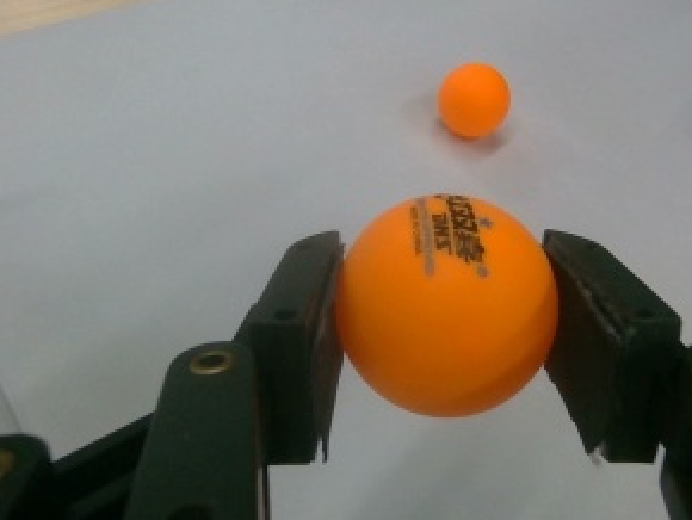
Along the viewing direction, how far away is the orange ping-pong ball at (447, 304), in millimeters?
67 mm

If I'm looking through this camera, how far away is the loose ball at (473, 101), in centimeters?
27.3 cm

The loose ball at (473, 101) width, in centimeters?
3.8 cm

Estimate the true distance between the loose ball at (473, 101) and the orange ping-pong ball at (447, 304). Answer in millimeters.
224 mm

